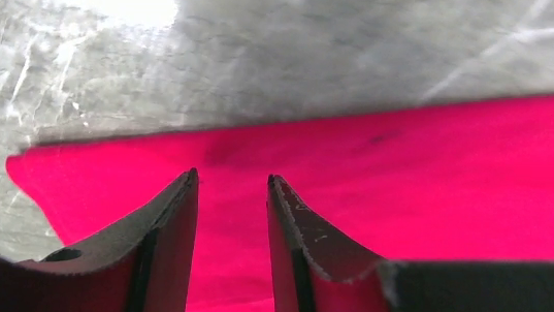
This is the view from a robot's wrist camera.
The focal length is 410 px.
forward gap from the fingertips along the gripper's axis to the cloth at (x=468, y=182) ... 20 millimetres
